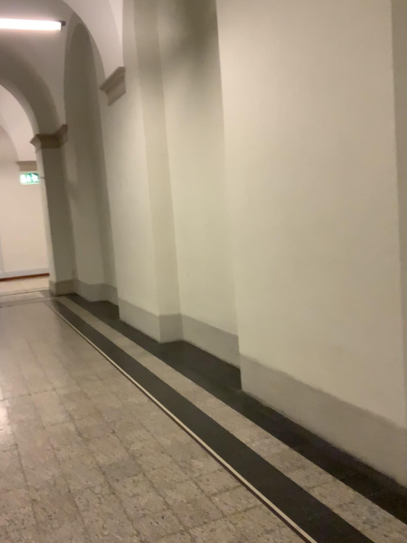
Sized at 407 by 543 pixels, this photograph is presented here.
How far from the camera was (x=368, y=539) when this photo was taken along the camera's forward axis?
7.30 ft

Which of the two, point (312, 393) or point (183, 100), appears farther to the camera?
point (183, 100)

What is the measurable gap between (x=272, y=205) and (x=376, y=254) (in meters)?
0.97

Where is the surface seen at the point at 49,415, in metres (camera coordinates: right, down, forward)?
(-1.12, 1.05, 3.82)

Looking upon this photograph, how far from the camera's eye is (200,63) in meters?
4.63

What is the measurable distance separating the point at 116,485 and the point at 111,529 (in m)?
0.39

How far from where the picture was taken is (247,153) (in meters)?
3.63

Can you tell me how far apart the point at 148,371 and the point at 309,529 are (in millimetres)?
2604

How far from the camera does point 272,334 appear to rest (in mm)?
3615

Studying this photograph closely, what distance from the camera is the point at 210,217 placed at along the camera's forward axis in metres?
4.97

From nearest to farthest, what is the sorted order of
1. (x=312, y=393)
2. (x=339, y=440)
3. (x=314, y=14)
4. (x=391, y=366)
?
(x=391, y=366)
(x=314, y=14)
(x=339, y=440)
(x=312, y=393)

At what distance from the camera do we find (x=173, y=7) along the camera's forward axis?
477cm

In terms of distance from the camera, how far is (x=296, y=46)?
3.00 meters

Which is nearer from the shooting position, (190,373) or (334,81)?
(334,81)

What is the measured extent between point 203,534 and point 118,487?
62cm

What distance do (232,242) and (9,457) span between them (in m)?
2.12

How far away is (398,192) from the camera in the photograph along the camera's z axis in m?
2.45

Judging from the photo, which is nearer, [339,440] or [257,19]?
[339,440]

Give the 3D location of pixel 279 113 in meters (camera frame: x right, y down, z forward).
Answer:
(0.47, -0.97, 3.23)

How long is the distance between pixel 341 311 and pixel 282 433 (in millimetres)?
898

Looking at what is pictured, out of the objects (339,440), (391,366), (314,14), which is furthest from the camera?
(339,440)

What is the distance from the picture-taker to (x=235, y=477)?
2.79 m

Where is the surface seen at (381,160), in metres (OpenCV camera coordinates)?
(0.84, -0.52, 2.51)
